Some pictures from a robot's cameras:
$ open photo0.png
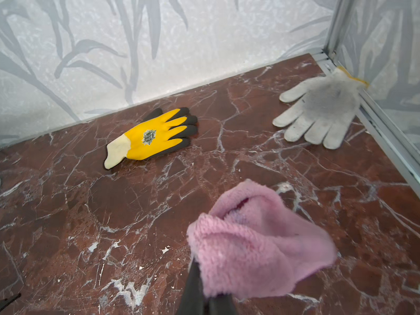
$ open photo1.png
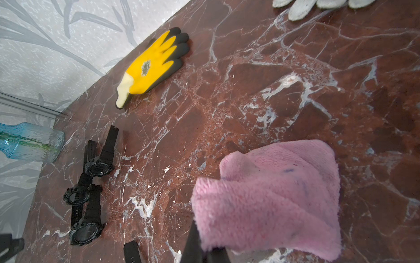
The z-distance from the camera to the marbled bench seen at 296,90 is 20.7 centimetres.
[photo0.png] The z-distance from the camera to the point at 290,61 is 47.9 centimetres.
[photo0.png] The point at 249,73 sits 49.3 centimetres from the camera.
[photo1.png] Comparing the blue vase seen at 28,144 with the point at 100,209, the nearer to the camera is the point at 100,209.
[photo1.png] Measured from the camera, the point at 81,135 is 49.6 centimetres away.
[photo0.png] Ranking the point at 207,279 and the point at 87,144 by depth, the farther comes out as the point at 87,144.
